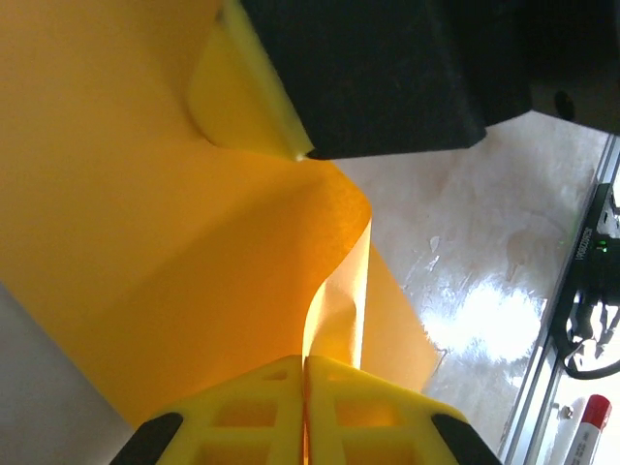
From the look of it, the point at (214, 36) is 7.8 cm from the camera.
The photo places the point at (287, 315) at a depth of 12.5 cm.
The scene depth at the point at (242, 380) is 7.8 cm.
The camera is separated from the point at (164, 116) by 10.3 cm.
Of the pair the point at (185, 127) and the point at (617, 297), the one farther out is the point at (617, 297).
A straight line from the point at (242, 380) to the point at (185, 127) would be 7.0 cm long.
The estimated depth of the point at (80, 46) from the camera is 9.0 cm.
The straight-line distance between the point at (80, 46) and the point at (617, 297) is 40.8 cm.
